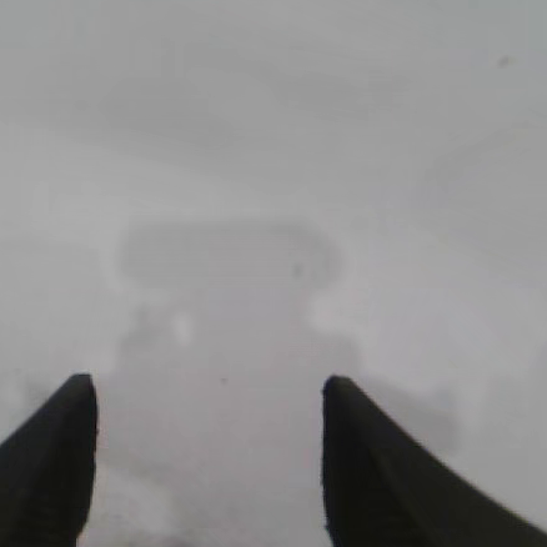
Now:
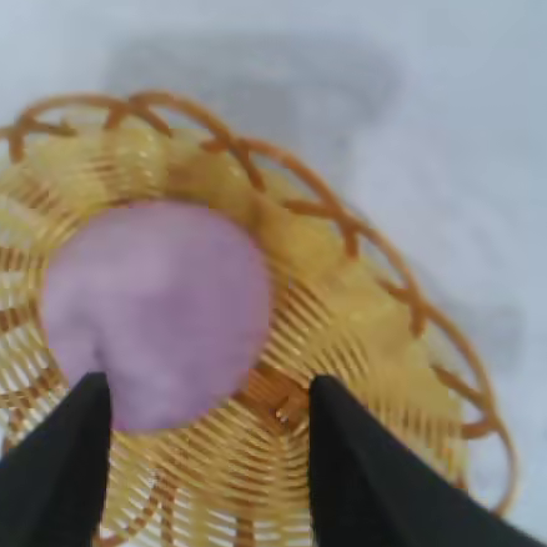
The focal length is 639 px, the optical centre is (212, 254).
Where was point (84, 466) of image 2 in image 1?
on the gripper
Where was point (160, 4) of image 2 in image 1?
out of view
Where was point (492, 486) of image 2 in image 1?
out of view
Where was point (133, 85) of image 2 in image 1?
out of view
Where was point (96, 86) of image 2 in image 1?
out of view
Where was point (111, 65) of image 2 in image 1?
out of view
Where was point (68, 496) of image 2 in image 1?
on the gripper
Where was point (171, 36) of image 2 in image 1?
out of view
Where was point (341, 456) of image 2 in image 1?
on the gripper
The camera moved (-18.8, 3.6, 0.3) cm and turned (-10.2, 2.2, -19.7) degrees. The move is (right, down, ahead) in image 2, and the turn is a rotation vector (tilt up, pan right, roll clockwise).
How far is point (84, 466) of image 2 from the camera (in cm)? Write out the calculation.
In image 1: it moves with the camera, so can't triangulate
Depth ~ 9.9 cm
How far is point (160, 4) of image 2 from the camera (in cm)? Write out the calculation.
In image 1: out of view, so can't triangulate
Depth ~ 25.6 cm
